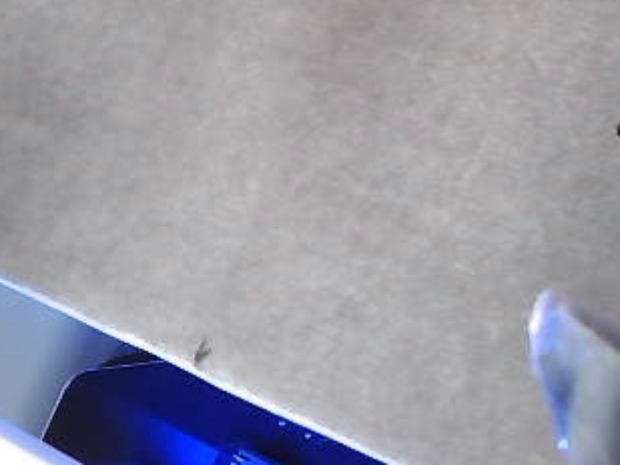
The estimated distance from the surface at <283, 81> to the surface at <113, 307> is eleven centimetres.
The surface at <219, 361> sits thirty-three centimetres from the camera.
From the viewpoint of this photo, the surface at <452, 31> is thirty-three centimetres away.
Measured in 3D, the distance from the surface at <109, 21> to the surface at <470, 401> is twenty-one centimetres.
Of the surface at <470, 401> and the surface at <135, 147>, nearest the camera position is the surface at <470, 401>.
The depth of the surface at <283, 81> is thirty-four centimetres.
